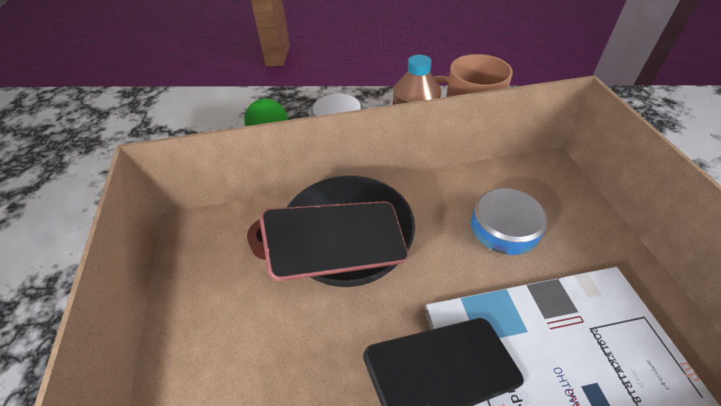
Query: For the log: distance between the surface at column 414, row 349 and the can located at column 508, row 221? Give it in inches. Spell it out.
Result: eight inches
Query: Could you estimate how far the phone located at column 442, row 366 is from the camera? Give it in inches. Spell it out.
Result: thirteen inches
Query: Of the surface at column 521, row 395 and the can located at column 508, row 221, which is a longer way from the camera?
Result: the can located at column 508, row 221
Query: Which one is deeper in the image, the surface at column 380, row 136 or the surface at column 414, row 349?
Result: the surface at column 380, row 136
Query: How far is the surface at column 558, row 191 from where the picture was taken? Give it in inches. Spell it out.
Result: twenty-one inches
